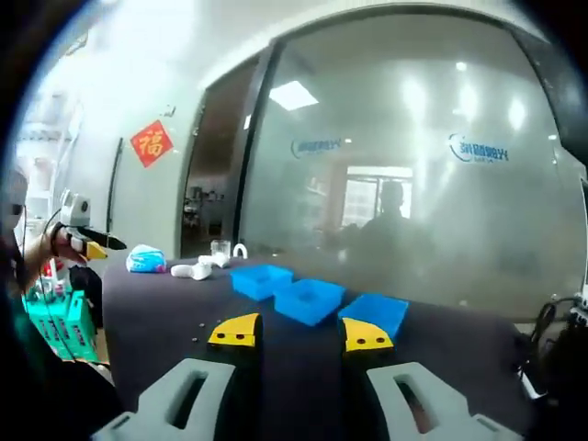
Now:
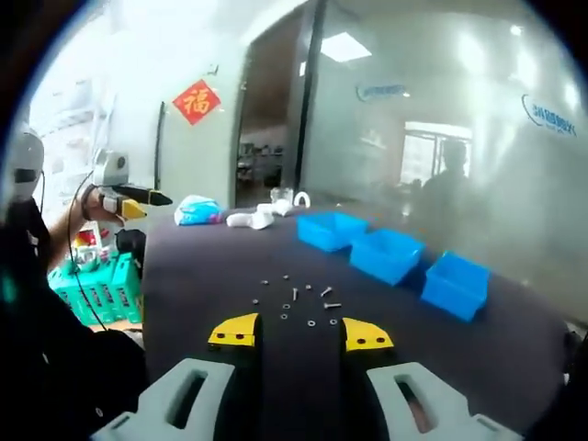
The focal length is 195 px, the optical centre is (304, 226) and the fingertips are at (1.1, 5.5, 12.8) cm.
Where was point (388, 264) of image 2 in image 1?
[308, 308]
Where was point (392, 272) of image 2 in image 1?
[312, 315]
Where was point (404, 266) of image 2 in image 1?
[325, 309]
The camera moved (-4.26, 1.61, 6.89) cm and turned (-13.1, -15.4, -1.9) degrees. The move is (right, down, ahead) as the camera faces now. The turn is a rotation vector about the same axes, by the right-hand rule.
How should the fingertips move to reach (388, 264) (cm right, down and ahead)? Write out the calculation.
Match in image 1: (308, 308)
Lens distortion: too large to triangulate
Depth ≈ 31.9 cm
Right of the camera ≈ 14.8 cm
Down from the camera ≈ 6.7 cm
Offset = (right, down, depth) − fingertips = (14.8, 6.7, 31.9) − (1.1, 5.5, 12.8) = (13.7, 1.2, 19.1) cm
Between the fingers? no
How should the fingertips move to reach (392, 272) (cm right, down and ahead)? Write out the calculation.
Match in image 1: (312, 315)
Lens distortion: too large to triangulate
Depth ≈ 31.5 cm
Right of the camera ≈ 15.6 cm
Down from the camera ≈ 8.2 cm
Offset = (right, down, depth) − fingertips = (15.6, 8.2, 31.5) − (1.1, 5.5, 12.8) = (14.5, 2.7, 18.7) cm
Between the fingers? no
